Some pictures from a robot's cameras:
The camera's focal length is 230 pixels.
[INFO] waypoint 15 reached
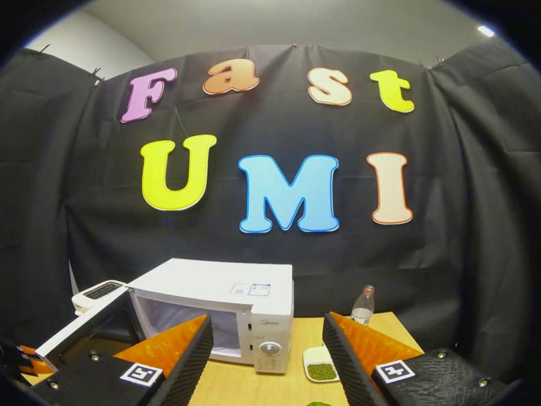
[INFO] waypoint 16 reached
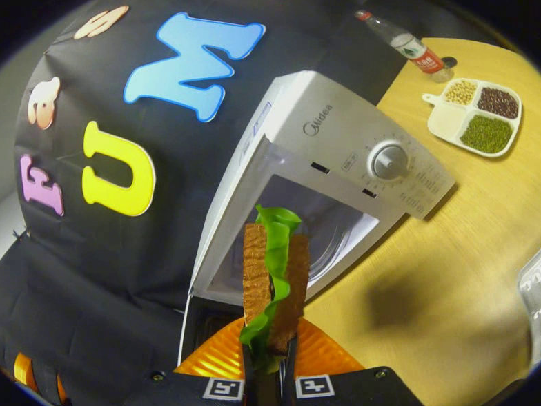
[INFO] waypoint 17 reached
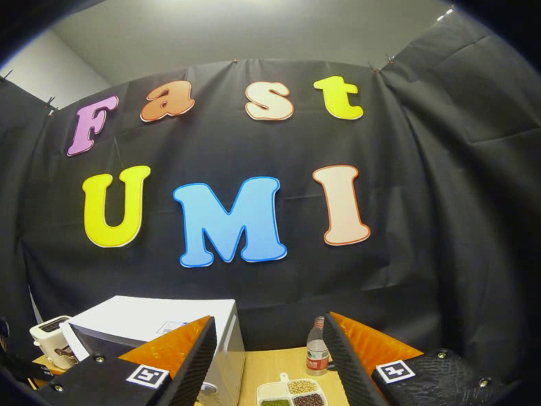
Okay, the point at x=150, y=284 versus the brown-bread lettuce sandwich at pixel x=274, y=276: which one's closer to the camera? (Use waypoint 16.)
brown-bread lettuce sandwich at pixel x=274, y=276
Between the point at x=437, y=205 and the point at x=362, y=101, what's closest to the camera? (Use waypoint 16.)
point at x=362, y=101
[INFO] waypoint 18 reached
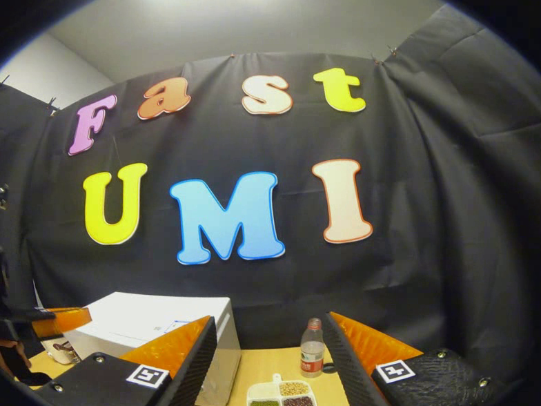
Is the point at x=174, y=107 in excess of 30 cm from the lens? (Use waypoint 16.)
yep
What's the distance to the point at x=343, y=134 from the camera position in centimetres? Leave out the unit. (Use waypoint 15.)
75.6
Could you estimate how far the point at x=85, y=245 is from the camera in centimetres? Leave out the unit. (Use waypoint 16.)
64.2
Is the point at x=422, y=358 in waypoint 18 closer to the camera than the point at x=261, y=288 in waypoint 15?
yep
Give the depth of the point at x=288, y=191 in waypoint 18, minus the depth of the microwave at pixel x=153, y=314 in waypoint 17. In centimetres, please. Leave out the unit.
27.9
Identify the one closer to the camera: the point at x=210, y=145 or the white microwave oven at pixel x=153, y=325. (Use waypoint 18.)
white microwave oven at pixel x=153, y=325
